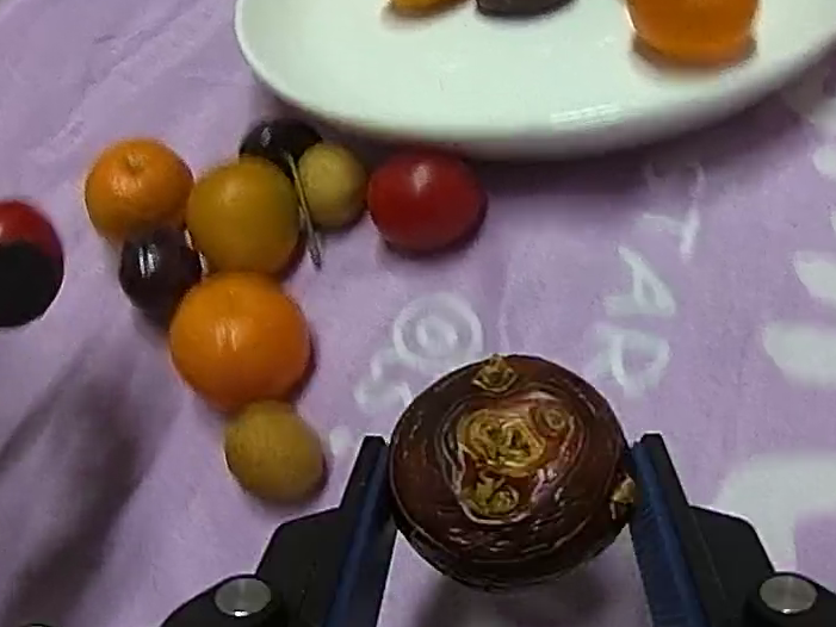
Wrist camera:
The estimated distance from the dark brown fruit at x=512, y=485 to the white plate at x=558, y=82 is 173 mm.
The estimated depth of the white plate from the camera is 248 mm.
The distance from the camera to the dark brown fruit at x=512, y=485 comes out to 105 mm.
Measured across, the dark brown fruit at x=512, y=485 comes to 37 mm.
